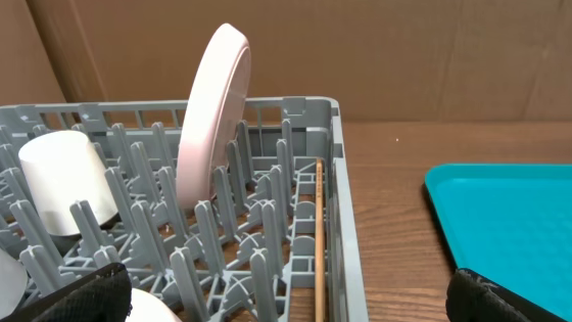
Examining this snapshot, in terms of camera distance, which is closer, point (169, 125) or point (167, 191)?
point (167, 191)

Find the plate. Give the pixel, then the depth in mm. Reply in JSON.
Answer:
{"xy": [211, 107], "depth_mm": 254}

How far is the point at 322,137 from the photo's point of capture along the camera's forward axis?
443mm

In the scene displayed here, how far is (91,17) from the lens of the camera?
24.15 inches

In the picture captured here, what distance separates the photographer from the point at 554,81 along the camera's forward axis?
53.4cm

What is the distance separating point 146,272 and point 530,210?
1.345 feet

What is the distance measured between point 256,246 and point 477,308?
0.794 ft

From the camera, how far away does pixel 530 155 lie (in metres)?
0.47

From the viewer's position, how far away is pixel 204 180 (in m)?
0.27

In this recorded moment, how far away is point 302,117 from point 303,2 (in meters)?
0.21

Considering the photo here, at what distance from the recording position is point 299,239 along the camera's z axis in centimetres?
31.0

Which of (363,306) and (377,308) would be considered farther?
(377,308)

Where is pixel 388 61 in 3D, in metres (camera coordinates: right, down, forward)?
(0.172, -0.166, 0.553)

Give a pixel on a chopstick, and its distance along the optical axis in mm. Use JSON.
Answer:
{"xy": [319, 245], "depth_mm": 299}

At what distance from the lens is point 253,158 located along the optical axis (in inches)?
18.32

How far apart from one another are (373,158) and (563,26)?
0.35 meters

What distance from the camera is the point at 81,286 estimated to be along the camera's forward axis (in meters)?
0.07

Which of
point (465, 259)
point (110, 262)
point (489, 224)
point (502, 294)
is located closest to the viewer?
point (502, 294)

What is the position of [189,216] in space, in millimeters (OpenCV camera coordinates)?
(-106, 61, 368)
